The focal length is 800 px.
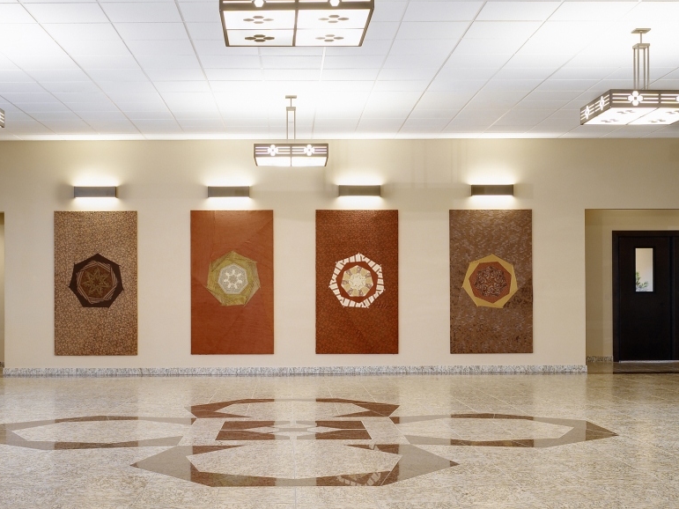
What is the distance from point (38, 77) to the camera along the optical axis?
9202 mm

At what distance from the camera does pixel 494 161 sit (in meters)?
13.7

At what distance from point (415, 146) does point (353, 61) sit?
482 centimetres

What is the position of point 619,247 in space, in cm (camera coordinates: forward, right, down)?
(1559, 529, -14)

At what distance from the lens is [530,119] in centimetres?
1220

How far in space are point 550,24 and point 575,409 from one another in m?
4.43

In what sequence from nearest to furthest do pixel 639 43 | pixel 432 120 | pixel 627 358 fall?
pixel 639 43
pixel 432 120
pixel 627 358

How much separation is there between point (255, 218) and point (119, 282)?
2.50 m

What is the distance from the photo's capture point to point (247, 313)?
13.2m

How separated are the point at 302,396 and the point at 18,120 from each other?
5.86m

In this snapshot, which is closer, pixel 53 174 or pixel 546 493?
pixel 546 493

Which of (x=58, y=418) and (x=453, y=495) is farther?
(x=58, y=418)

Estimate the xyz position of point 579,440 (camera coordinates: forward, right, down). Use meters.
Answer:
(7.59, 2.19, 1.71)

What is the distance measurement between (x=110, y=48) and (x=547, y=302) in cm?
852

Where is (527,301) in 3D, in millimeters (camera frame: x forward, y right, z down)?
(13579, 3103, 776)

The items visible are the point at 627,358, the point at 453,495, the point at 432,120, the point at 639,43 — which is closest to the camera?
the point at 453,495

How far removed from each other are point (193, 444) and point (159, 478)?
137 centimetres

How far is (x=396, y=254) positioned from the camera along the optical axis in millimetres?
13419

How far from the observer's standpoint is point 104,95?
1021 cm

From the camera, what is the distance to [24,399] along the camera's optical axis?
1009cm

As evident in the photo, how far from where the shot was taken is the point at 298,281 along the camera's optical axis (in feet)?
43.7

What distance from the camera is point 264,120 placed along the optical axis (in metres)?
11.9

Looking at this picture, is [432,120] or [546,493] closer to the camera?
[546,493]
